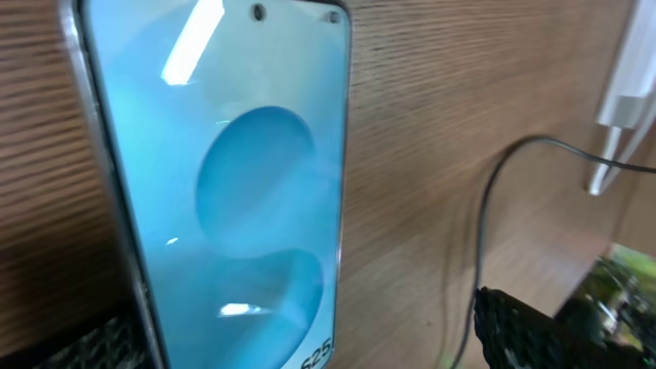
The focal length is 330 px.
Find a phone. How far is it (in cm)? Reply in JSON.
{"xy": [212, 76], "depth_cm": 7.6}
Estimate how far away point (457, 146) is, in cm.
17.2
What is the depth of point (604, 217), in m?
0.539
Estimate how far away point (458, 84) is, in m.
0.154
